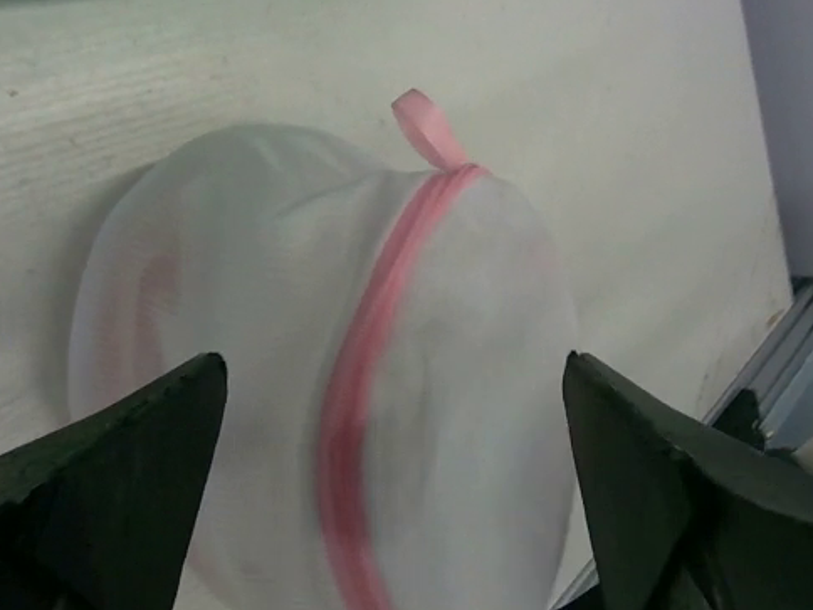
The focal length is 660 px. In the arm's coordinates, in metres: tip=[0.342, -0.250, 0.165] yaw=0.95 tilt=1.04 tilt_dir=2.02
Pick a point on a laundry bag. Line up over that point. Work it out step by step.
Laundry bag: pixel (385, 310)
Where the gripper would land: (171, 311)
Offset right in the picture ≈ 0.017 m
Offset up in the picture ≈ 0.007 m
Picture right, in the arm's axes = (cos(yaw), sin(yaw)) = (cos(0.95), sin(0.95)) = (0.582, 0.813)
Picture up, in the arm's axes = (-sin(yaw), cos(yaw)) = (-0.813, 0.582)
Move = offset right × picture right + offset up × picture up = 0.017 × (0.582, 0.813) + 0.007 × (-0.813, 0.582) = (0.004, 0.018) m
Target = tip + move = (0.342, -0.250) + (0.004, 0.018) = (0.346, -0.232) m
Distance to move = √(0.004² + 0.018²) = 0.018 m
Already lined up (within 0.02 m)? 0.018 < 0.02, so yes
